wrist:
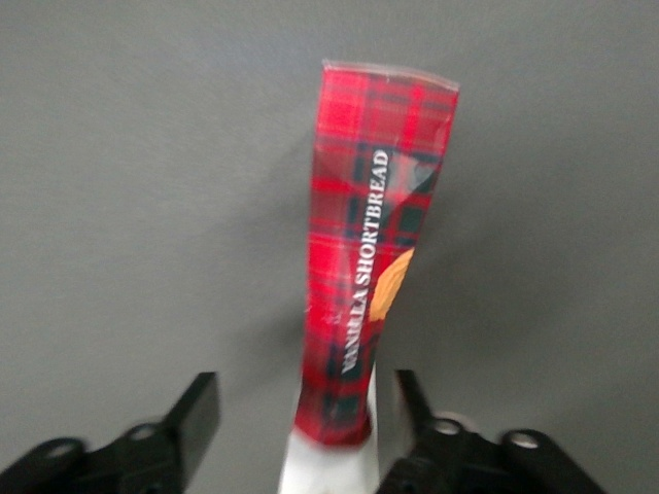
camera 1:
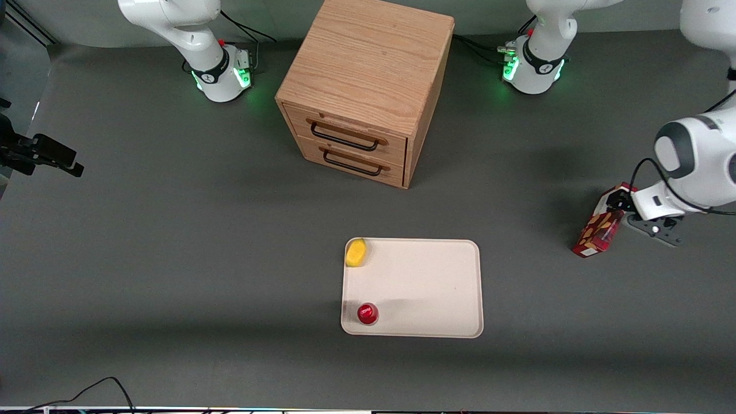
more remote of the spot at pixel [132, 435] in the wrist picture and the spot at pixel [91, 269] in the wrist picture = spot at pixel [91, 269] in the wrist picture
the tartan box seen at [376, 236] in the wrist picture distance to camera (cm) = 12.7
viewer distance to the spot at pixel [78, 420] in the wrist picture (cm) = 25.1
